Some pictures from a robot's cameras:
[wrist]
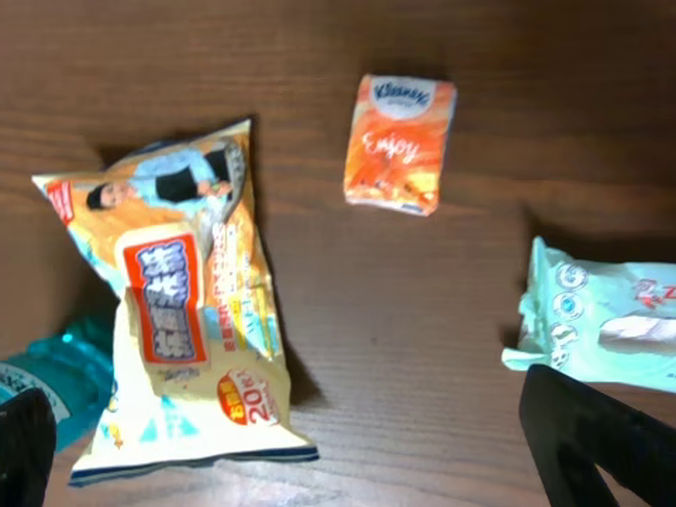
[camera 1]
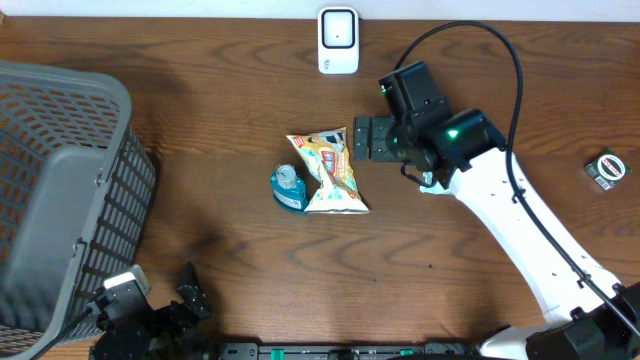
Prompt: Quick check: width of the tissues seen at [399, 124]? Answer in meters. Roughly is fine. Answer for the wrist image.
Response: about 0.05m

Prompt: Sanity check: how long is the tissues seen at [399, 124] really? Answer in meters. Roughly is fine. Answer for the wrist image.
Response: about 0.07m

